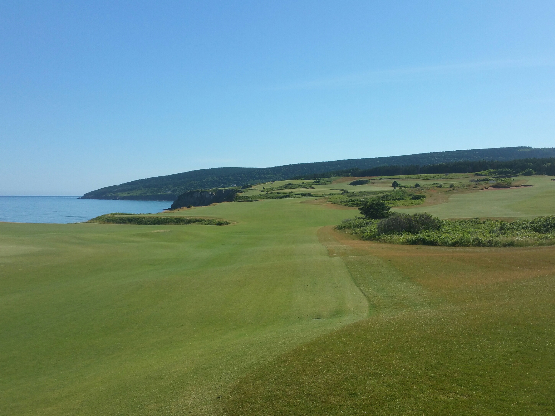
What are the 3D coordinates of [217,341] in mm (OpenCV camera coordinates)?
(-1995, 4412, 12745)

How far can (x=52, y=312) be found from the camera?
16.1 meters

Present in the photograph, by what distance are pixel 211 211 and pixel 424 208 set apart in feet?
113

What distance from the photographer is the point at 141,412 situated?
8.00 metres

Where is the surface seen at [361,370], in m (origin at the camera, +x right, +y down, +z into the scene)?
(1.86, 3.60, 8.50)

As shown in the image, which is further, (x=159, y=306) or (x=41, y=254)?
(x=41, y=254)

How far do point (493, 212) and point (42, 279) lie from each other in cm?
4591

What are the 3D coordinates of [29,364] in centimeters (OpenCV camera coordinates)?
(-768, 485, 1201)

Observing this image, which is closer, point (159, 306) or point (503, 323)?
point (503, 323)

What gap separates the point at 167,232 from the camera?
37.4m

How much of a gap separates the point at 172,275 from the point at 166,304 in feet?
16.1

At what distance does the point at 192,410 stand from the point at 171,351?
15.8 feet

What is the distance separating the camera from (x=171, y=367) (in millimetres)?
10454

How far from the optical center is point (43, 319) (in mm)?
15386

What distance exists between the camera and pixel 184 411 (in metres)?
7.74

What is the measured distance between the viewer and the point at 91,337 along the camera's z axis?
45.7 ft

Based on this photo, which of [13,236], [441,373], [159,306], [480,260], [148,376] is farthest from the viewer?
[13,236]

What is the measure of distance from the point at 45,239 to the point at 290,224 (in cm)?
2792

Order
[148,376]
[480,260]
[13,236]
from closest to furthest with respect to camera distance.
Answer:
[148,376] → [480,260] → [13,236]

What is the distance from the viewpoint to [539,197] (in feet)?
181

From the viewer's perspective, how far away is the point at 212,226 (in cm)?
4708

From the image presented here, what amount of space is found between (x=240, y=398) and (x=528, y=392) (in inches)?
216

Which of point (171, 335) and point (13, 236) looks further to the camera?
point (13, 236)
